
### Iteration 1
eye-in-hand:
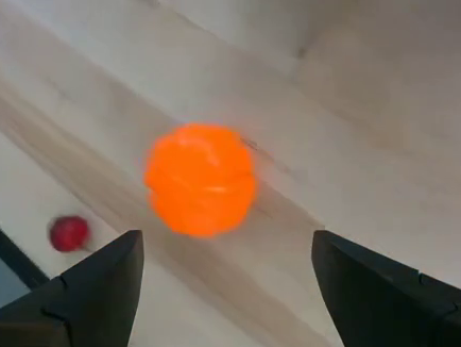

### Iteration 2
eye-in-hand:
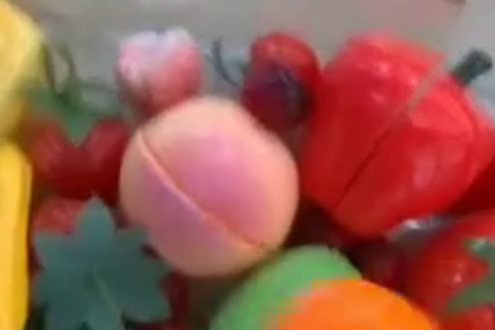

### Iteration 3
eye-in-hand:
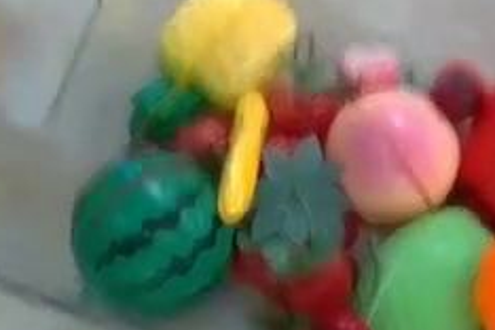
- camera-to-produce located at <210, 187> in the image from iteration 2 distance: 20cm
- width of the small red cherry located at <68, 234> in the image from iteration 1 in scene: 2cm
